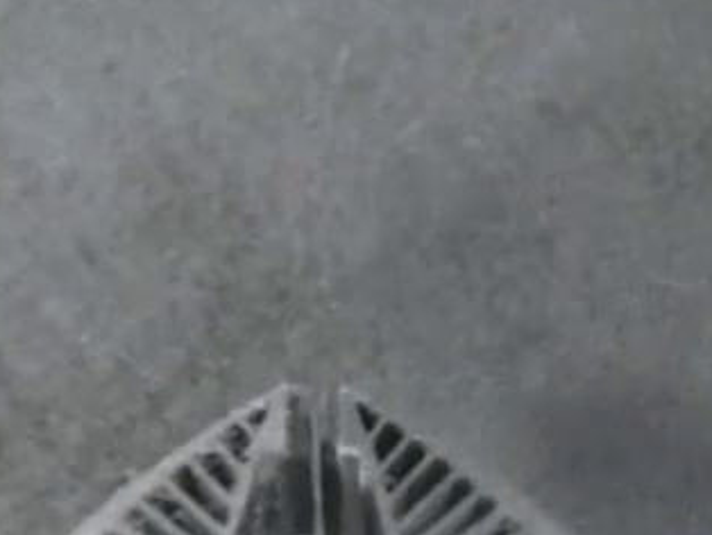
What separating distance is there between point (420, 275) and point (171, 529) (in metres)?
0.069

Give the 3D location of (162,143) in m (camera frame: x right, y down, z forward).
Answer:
(-0.032, -0.021, 0.174)

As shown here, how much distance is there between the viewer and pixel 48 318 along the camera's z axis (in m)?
0.173

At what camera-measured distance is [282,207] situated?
168 millimetres

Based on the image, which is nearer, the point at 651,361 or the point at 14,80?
the point at 651,361

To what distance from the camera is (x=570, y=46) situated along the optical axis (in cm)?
16.3

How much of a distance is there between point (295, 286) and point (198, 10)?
5.1 centimetres

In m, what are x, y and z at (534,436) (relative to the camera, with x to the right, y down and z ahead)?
(0.027, 0.025, 0.154)

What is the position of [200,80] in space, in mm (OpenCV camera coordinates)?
(-26, -31, 175)

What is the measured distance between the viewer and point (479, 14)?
0.167 m

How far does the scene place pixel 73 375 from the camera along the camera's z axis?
170 millimetres

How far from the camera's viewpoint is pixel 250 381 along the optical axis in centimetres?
16.4

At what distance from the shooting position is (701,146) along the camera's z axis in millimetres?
157

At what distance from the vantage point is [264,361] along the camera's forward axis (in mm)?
164

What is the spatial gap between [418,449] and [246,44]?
0.085 m

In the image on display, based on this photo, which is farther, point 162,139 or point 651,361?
point 162,139

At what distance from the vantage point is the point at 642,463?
0.150 metres

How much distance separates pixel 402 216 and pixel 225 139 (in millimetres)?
33

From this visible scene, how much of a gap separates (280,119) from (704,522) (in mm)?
91

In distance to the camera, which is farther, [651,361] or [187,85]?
[187,85]

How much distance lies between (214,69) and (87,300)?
0.144 feet
